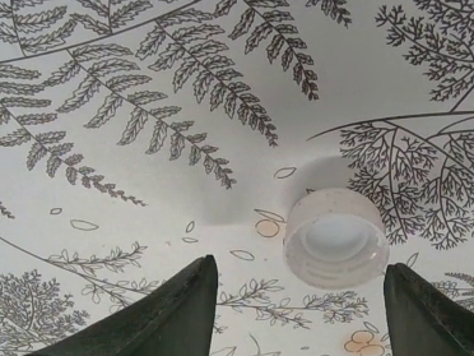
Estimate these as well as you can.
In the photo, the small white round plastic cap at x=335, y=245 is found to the right of the gripper.
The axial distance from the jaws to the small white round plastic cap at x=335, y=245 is 0.008m.
